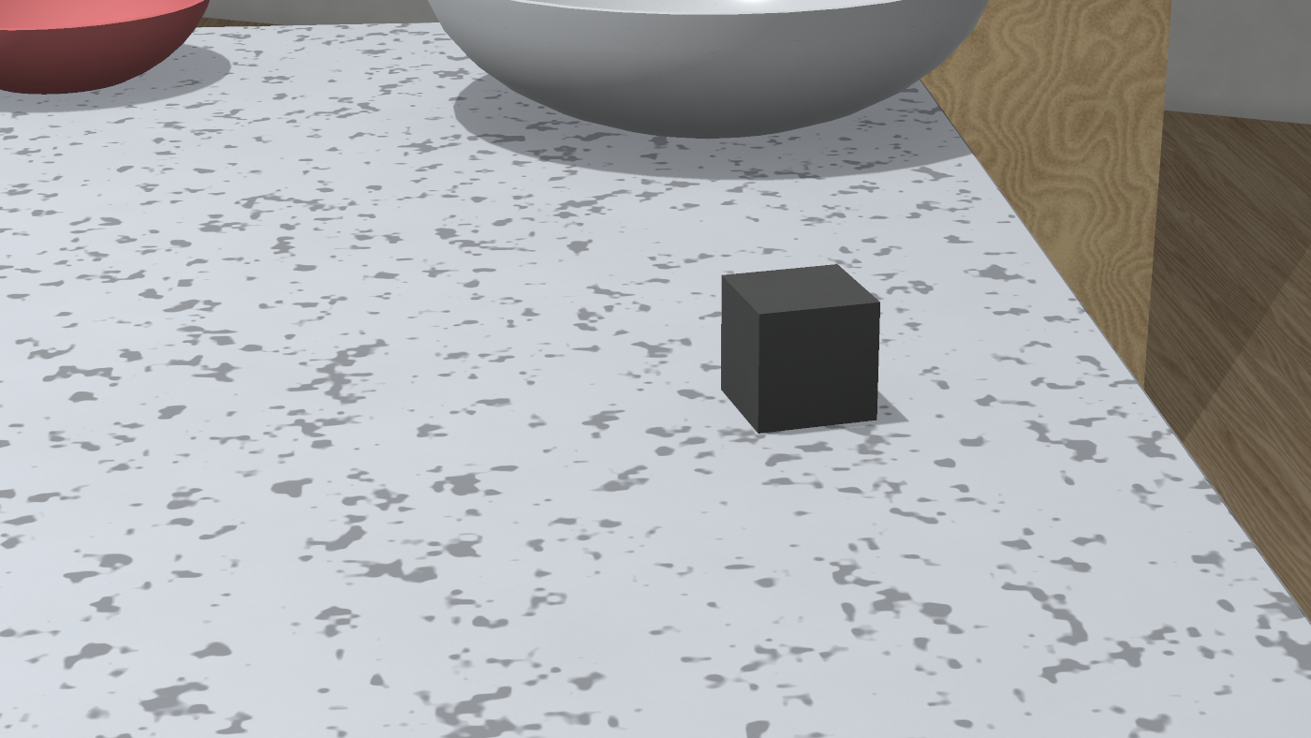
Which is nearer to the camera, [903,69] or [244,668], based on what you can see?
[244,668]

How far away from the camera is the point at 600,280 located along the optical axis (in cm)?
61.2

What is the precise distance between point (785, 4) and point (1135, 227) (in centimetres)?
165.8

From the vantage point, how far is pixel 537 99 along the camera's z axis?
28.93 inches

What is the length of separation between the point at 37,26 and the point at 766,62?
31.1 centimetres

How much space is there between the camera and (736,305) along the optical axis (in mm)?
518

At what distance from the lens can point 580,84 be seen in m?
0.70

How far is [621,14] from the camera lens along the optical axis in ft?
2.23

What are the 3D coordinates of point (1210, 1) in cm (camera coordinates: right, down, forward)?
(97.6, -64.7, 410.9)

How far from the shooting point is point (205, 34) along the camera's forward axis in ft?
2.92

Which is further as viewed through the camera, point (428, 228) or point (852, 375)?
point (428, 228)

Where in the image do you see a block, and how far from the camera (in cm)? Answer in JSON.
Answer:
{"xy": [800, 347], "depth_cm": 50.8}

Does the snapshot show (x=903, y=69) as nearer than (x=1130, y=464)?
No

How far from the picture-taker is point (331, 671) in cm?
41.1

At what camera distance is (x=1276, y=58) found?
4.09 meters

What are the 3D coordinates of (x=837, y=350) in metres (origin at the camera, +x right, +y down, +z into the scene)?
(0.040, -0.004, 0.510)

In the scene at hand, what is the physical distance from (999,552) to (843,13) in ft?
0.88

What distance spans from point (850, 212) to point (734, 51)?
0.06 metres
